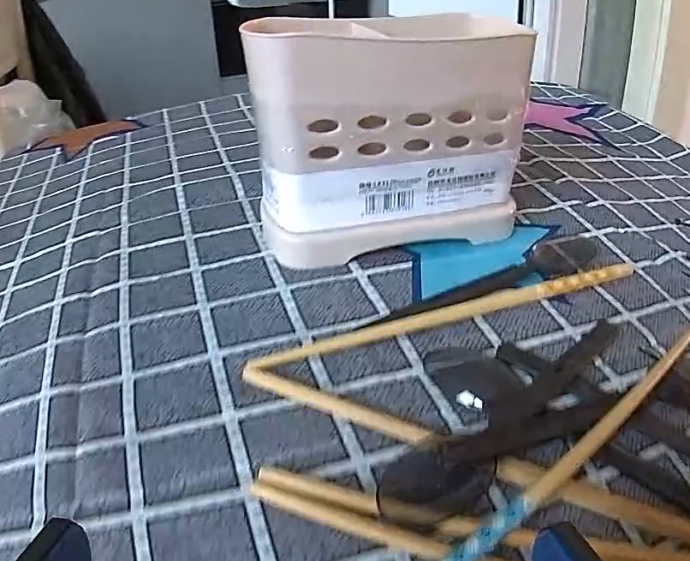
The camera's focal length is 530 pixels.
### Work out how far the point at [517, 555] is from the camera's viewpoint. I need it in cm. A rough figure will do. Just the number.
15

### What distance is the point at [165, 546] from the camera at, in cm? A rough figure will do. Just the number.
16

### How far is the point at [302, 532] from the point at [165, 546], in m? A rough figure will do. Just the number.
0.05

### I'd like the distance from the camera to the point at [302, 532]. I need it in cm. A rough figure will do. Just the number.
16

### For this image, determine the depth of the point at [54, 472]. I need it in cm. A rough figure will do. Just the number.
18

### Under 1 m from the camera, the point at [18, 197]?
Yes.

